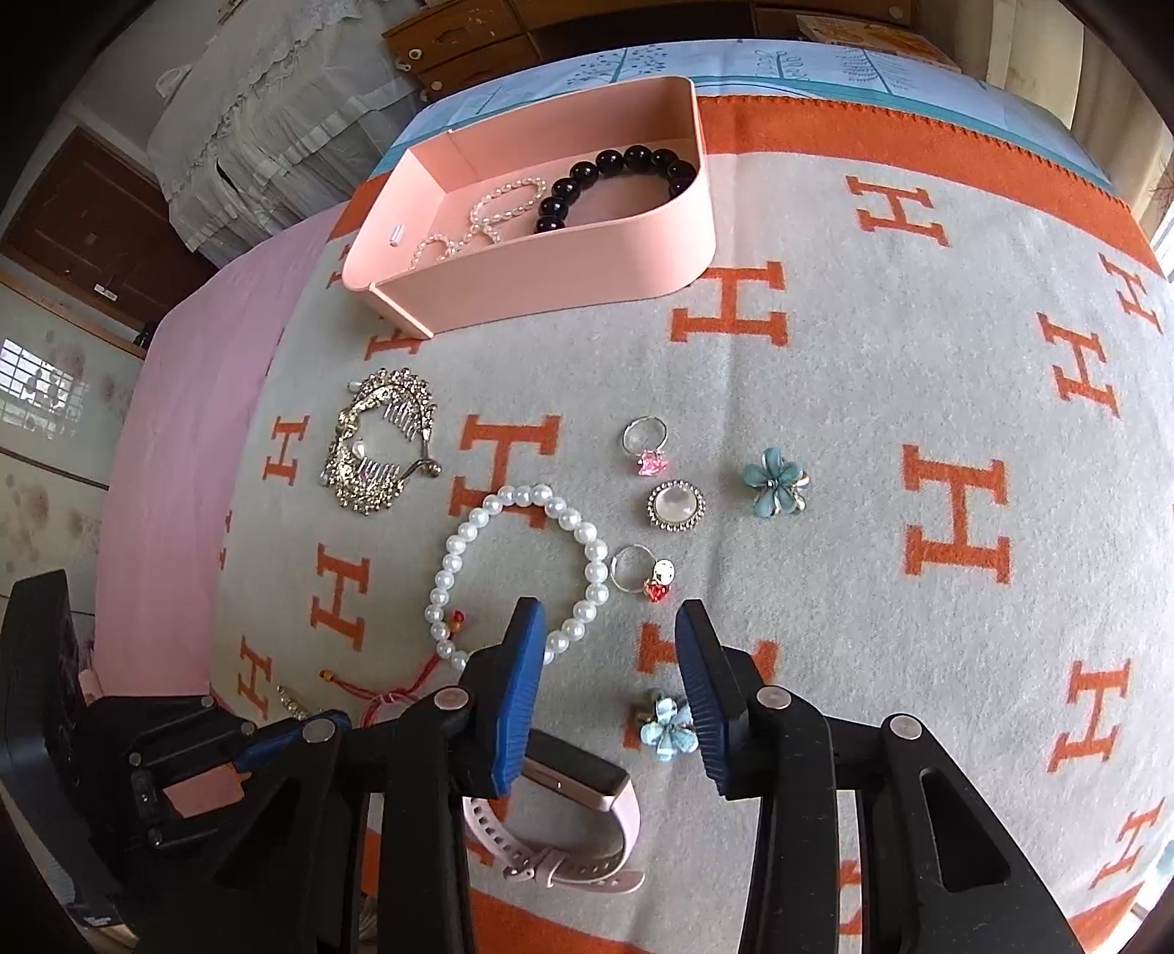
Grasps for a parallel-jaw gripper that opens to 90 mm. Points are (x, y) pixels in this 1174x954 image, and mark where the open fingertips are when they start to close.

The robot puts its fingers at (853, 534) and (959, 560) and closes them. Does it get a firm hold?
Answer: No

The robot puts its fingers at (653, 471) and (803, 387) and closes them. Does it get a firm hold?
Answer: No

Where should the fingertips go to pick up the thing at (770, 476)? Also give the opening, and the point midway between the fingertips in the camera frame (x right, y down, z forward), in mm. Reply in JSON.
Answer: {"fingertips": [[709, 474], [828, 503]], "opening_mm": 42, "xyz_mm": [53, -6, 141]}

